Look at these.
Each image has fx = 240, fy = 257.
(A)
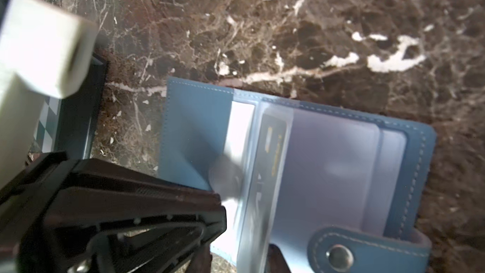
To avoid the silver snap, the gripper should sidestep left.
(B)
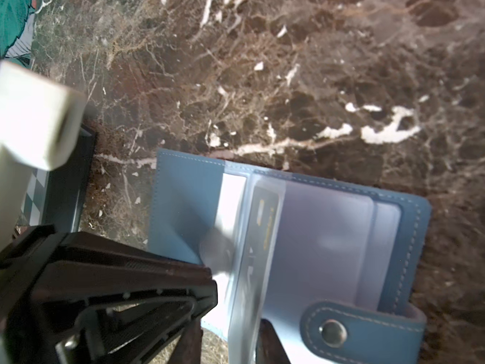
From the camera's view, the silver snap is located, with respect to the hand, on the right.
